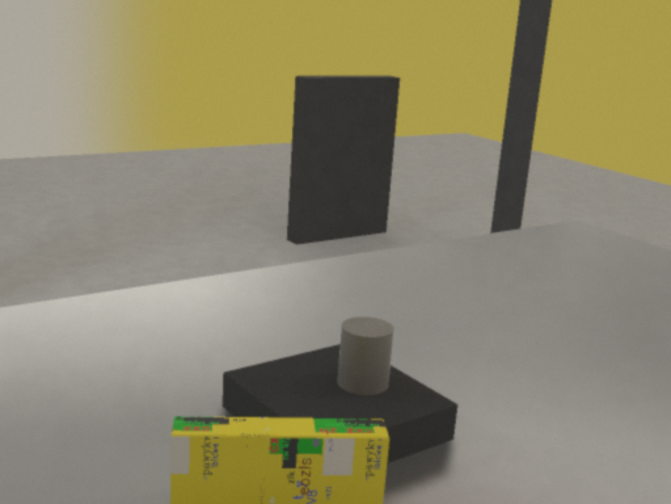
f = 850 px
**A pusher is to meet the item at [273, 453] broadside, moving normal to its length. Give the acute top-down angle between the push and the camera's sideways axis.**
83 deg

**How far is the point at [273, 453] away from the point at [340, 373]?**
11 cm

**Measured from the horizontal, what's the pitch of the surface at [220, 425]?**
0 deg

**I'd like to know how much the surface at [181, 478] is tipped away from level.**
90 deg

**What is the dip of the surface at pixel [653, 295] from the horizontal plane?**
0 deg

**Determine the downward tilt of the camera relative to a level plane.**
17 deg

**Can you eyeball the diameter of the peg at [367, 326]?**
3 cm

